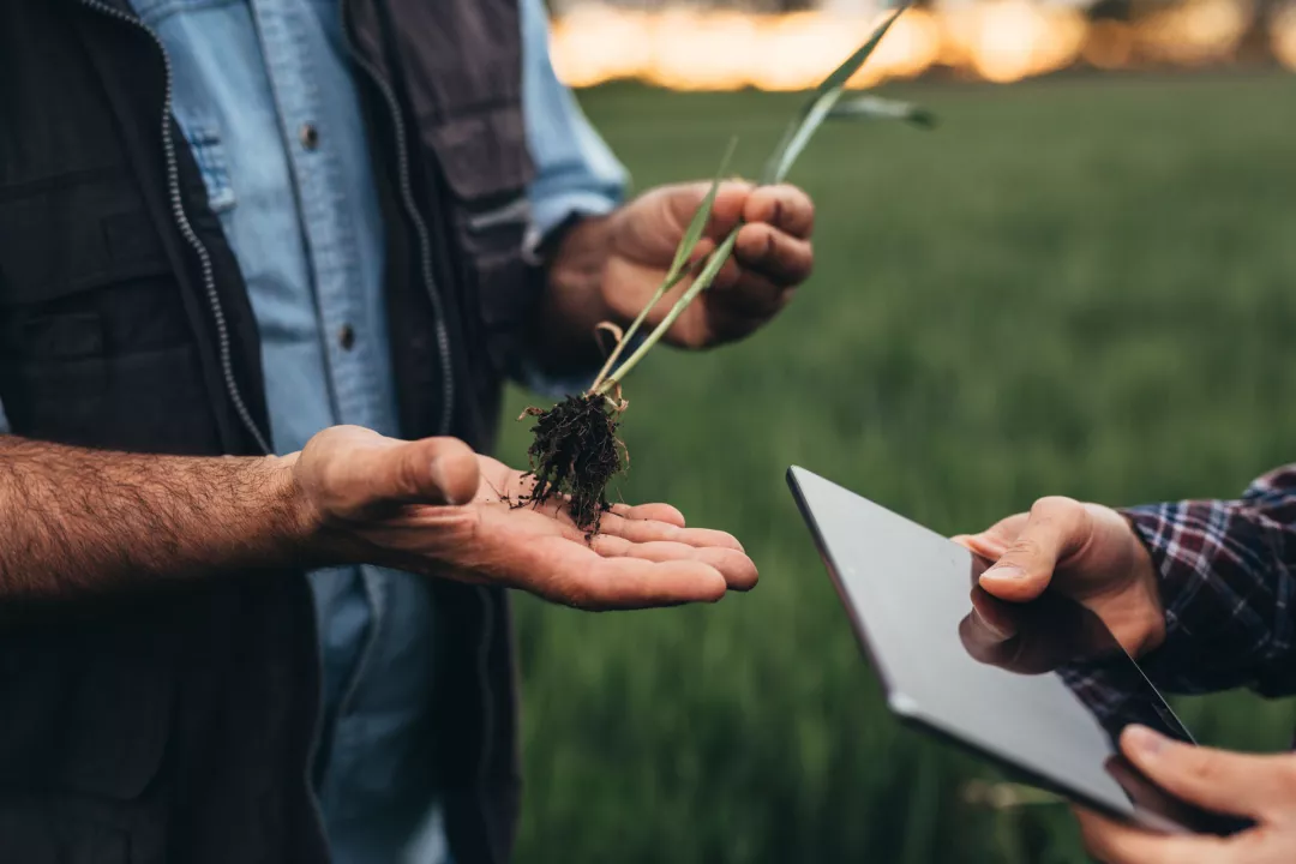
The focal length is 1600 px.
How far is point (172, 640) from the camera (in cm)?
63.3
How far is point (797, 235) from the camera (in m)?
0.77
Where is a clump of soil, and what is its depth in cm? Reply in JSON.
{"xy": [576, 457], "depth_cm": 67.6}
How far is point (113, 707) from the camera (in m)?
0.62
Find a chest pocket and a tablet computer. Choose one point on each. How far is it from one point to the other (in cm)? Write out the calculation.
Chest pocket: pixel (489, 225), depth ≈ 77.6 cm
Tablet computer: pixel (994, 663), depth ≈ 52.5 cm
Gap across the image ≈ 26.0 cm
Depth gap = 77.6 − 52.5 = 25.1 cm
Total distance = √(gap across the image² + depth gap²) = √(26.0² + 25.1²) = 36.1 cm
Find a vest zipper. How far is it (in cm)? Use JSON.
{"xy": [449, 376], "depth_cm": 72.5}
